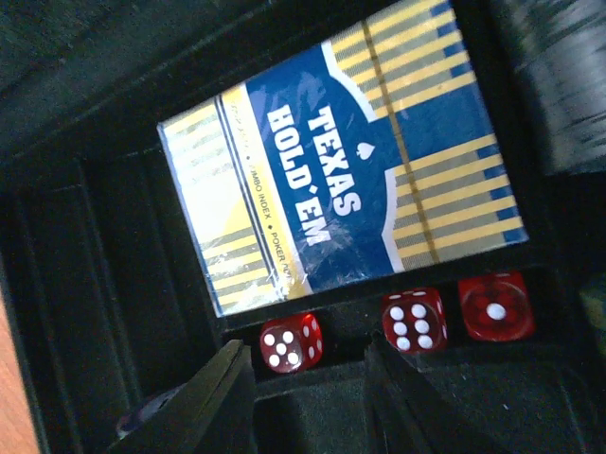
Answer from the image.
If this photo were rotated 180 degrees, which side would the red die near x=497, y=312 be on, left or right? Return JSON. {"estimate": "left"}
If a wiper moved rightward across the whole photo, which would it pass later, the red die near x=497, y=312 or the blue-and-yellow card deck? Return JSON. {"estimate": "the red die"}
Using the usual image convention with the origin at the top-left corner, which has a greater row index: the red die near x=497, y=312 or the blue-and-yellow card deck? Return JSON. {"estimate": "the red die"}
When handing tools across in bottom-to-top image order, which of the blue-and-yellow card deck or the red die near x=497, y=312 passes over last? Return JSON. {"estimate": "the blue-and-yellow card deck"}
